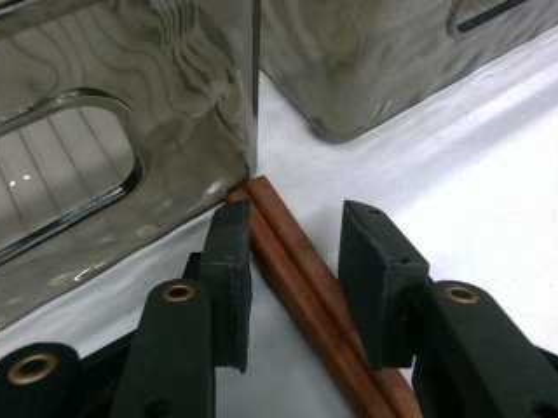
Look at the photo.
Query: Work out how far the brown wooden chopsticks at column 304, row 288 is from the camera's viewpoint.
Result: It's roughly 9.0 centimeters from the lens.
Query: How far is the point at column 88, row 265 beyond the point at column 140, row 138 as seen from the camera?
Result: Roughly 2.6 centimeters farther from the camera.
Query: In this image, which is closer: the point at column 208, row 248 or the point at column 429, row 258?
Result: The point at column 208, row 248 is the nearer one.
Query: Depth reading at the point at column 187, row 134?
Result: About 8.3 centimeters.
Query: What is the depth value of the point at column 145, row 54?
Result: Its depth is about 6.0 centimeters.
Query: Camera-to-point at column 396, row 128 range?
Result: The camera is 13.8 centimeters from the point at column 396, row 128.
